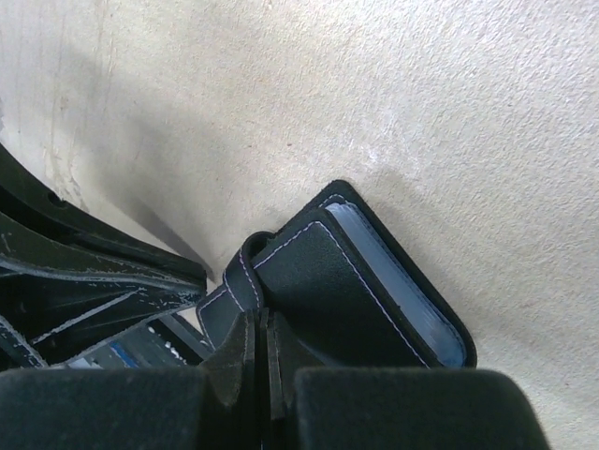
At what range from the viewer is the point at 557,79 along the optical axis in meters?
0.102

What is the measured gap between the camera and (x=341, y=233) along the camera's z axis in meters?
0.129

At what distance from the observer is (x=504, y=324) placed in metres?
0.133

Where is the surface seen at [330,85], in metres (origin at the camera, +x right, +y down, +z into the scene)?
(0.010, -0.046, 0.135)

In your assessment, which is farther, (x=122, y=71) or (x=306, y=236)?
(x=122, y=71)

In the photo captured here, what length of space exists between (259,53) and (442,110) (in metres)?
0.068

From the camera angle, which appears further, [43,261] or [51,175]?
[51,175]

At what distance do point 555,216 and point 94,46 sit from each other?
21.2cm

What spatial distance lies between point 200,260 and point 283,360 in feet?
0.444

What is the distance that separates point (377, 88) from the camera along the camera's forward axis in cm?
12.7

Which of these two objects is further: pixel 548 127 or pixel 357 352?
pixel 357 352

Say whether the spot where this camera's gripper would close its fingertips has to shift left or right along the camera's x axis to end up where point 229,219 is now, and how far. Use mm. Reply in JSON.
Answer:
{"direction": "left", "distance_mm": 20}

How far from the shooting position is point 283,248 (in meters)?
0.143

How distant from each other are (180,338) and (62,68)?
181 millimetres

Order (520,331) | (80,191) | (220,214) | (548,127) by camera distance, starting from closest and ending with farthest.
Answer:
1. (548,127)
2. (520,331)
3. (220,214)
4. (80,191)

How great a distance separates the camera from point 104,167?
0.237m

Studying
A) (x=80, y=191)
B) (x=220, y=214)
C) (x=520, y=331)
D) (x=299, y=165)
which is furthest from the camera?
(x=80, y=191)

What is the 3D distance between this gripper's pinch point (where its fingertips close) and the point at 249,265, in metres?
0.016

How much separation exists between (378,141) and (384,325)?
5.8 centimetres

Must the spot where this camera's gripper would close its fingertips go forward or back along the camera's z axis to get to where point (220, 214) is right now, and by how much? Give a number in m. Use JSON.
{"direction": "forward", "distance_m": 0.045}

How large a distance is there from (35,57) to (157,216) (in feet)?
0.421

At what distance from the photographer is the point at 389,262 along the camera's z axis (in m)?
0.139

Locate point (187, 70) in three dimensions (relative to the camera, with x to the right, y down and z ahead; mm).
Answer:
(-48, -65, 169)

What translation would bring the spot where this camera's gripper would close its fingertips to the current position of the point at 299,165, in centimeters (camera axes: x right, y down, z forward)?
(1.3, -5.1, 0.8)

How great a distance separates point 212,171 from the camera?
0.184m

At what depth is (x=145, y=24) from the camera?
174mm

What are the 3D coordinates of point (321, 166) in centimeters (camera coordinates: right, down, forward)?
(0.8, -2.1, 14.9)
